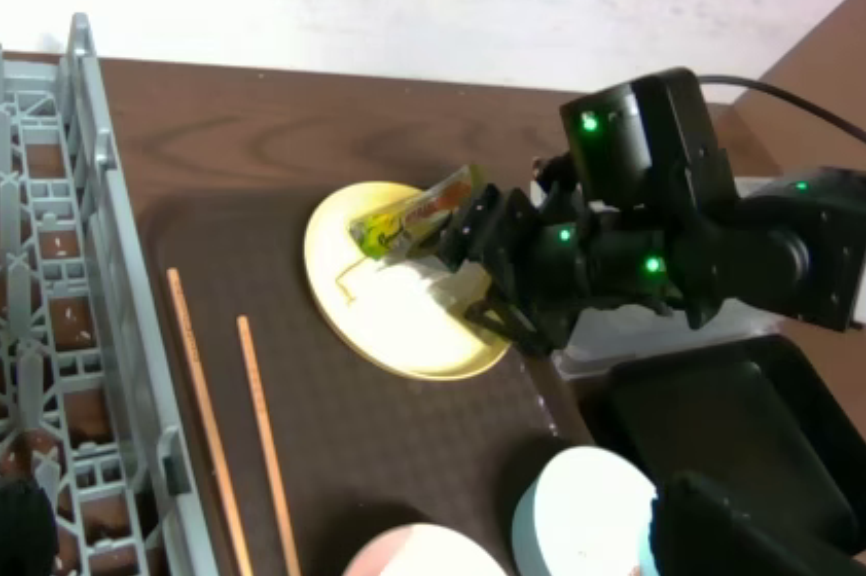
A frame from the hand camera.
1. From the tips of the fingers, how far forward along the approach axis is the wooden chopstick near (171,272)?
For the fingertips to be even with the wooden chopstick near (171,272), the arm must advance 34.4 centimeters.
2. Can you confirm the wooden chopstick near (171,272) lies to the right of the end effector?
no
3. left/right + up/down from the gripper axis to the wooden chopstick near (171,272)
To line the gripper up with the wooden chopstick near (171,272) in its own frame, it should move 11.9 centimeters left and 13.2 centimeters down.
